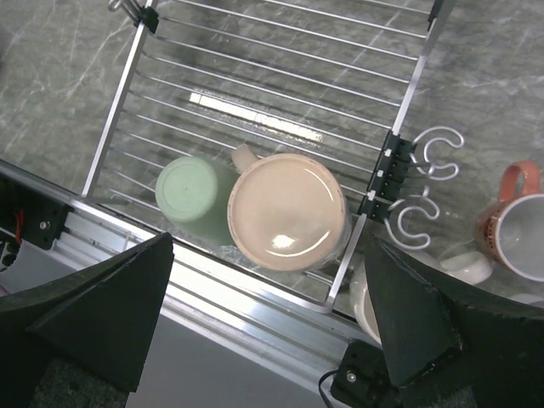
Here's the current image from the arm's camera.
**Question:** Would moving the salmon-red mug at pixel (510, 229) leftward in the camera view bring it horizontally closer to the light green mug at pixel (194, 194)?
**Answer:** yes

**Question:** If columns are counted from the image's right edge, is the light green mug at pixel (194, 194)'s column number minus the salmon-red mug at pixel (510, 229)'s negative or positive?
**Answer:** positive

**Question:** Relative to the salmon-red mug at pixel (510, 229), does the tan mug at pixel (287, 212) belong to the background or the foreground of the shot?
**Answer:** the foreground

